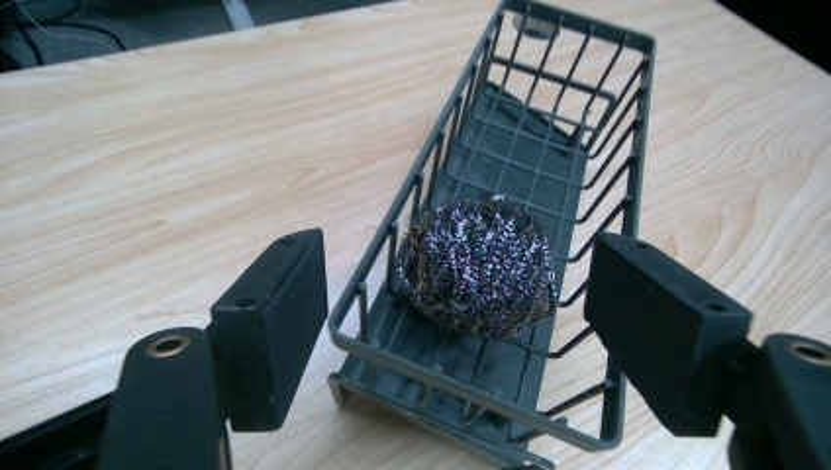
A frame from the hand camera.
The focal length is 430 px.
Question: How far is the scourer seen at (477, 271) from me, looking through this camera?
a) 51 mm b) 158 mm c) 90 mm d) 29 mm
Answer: b) 158 mm

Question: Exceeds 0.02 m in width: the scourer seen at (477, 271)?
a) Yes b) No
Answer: a) Yes

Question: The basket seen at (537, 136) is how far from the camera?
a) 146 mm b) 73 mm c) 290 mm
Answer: c) 290 mm

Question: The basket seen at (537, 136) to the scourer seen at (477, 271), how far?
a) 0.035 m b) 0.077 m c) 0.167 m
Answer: c) 0.167 m

